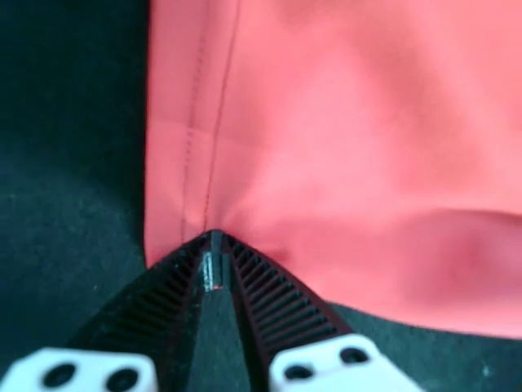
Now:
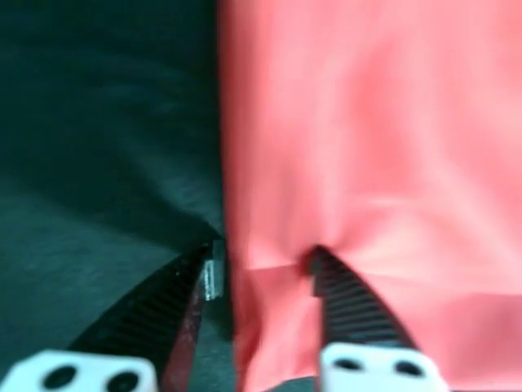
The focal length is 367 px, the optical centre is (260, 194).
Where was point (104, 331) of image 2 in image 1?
on the gripper
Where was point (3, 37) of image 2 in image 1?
out of view
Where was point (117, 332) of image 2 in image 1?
on the gripper
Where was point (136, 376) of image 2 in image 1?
on the gripper
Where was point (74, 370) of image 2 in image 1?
on the gripper
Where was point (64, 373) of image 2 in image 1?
on the gripper
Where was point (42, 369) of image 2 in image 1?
on the gripper
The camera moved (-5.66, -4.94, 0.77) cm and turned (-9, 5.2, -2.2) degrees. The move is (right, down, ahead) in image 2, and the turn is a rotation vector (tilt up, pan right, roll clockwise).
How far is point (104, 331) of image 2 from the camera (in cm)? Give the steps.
In image 1: it moves with the camera, so can't triangulate
Depth by eye: about 8.3 cm
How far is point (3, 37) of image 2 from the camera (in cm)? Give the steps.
In image 1: out of view, so can't triangulate
Depth by eye: about 10.7 cm
